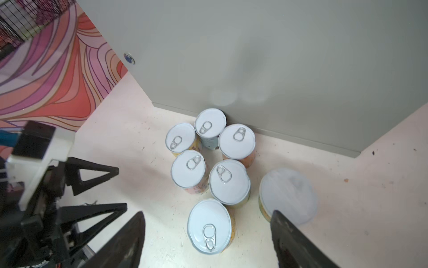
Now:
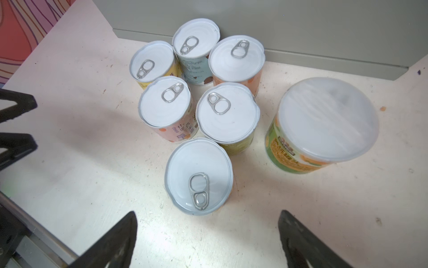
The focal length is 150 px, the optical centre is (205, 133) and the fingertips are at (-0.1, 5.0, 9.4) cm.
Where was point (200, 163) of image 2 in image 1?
[210, 217]
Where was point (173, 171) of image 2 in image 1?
[192, 221]
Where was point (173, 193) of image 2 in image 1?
[191, 237]
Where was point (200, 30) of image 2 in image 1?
[213, 117]
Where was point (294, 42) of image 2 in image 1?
[278, 128]
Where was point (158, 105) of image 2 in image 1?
[184, 170]
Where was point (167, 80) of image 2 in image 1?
[190, 153]
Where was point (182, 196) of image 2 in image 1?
[198, 240]
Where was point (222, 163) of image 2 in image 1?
[225, 218]
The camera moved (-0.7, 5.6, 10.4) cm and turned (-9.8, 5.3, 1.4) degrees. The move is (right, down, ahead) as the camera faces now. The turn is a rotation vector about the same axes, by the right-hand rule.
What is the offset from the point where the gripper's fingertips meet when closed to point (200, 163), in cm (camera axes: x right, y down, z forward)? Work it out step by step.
In image 1: (210, 217)
Lens distortion: small, but non-square pixels can throw off triangulation
Estimated depth ≈ 16.3 cm
Right of the camera ≈ -0.5 cm
Down from the camera ≈ 3.1 cm
From the fingertips = (right, down, depth) − fingertips = (-0.5, 3.1, 16.3) − (-0.1, 5.0, 9.4) = (-0.4, -1.9, 6.9) cm
Between the fingers? no
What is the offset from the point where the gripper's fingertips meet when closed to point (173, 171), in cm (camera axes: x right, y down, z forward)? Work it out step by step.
In image 1: (192, 221)
Lens distortion: small, but non-square pixels can throw off triangulation
Estimated depth ≈ 16.6 cm
Right of the camera ≈ -3.5 cm
Down from the camera ≈ 4.0 cm
From the fingertips = (right, down, depth) − fingertips = (-3.5, 4.0, 16.6) − (-0.1, 5.0, 9.4) = (-3.4, -1.0, 7.2) cm
Between the fingers? no
